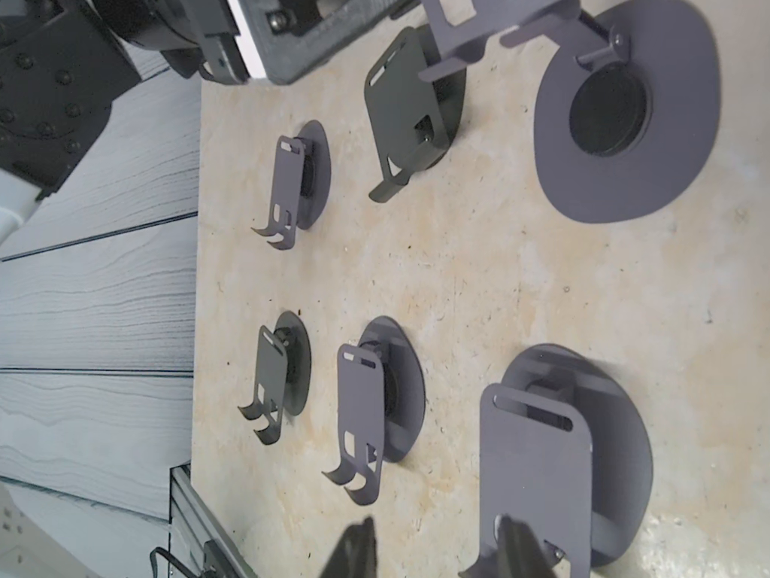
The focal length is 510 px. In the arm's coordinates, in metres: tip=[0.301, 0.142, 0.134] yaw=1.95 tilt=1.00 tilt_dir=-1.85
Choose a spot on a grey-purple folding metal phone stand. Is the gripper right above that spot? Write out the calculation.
Grey-purple folding metal phone stand: at (566, 460)
Spot straight below the gripper: (726, 427)
Error right in the picture ≈ -0.050 m
Error up in the picture ≈ -0.019 m
Picture right, in the arm's axes = (cos(yaw), sin(yaw)) = (cos(1.95), sin(1.95)) = (-0.370, 0.929)
Picture up, in the arm's axes = (-sin(yaw), cos(yaw)) = (-0.929, -0.370)
Move = error right * picture right + error up * picture up = -0.050 * (-0.370, 0.929) + (-0.019) * (-0.929, -0.370) = (0.036, -0.039) m
Goal = tip + move = (0.301, 0.142) + (0.036, -0.039) = (0.337, 0.103) m
Length of the move = sqrt(0.036^2 + (-0.039)^2) = 0.053 m
Lined up (within 0.02 m)? 0.053 >= 0.02, so no
